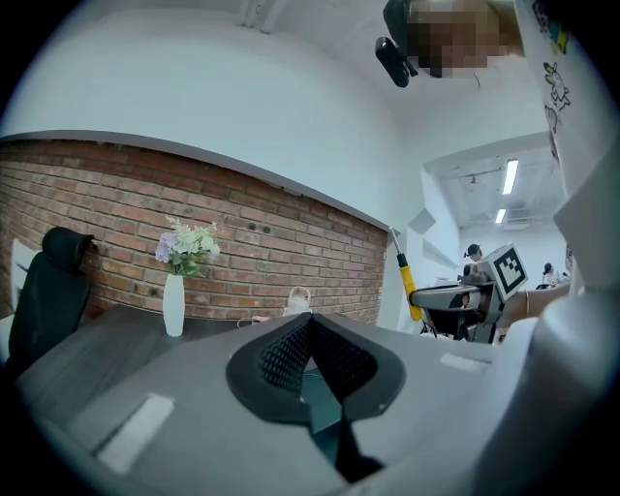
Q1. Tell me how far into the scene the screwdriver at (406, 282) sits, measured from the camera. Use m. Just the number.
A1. 0.208

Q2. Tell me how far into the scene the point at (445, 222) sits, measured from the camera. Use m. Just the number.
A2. 2.193

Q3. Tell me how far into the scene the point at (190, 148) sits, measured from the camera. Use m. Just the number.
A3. 0.398

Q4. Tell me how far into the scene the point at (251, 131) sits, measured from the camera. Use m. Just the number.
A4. 0.499

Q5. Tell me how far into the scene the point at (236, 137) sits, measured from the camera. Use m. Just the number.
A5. 0.470

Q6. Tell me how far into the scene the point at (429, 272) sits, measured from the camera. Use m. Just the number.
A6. 1.990

